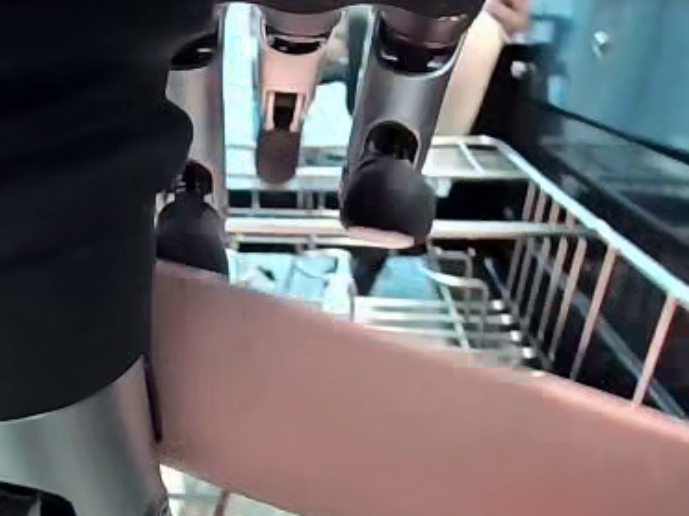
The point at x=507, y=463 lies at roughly 10.3 centimeters from the camera.
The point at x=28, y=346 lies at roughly 5.7 centimeters from the camera.
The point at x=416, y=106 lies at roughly 12.9 centimeters from the camera.
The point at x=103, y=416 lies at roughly 6.7 centimeters from the camera.
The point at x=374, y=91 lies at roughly 12.9 centimeters from the camera.
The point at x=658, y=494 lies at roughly 10.8 centimeters from the camera.
